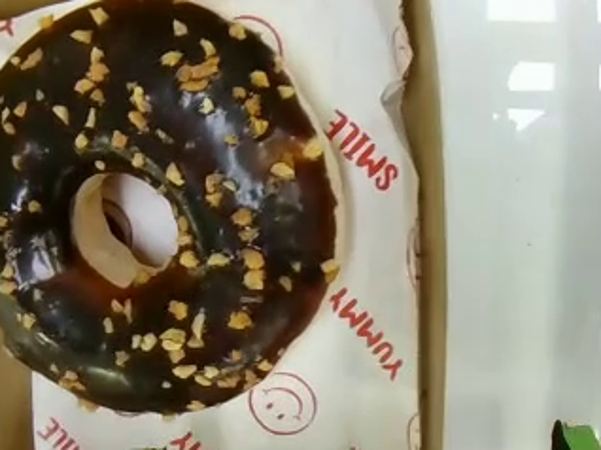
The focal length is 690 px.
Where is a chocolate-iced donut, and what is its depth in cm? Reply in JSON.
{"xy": [150, 87], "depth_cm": 12.5}
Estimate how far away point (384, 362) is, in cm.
16.3
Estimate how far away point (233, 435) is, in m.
0.179
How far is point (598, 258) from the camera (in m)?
0.144
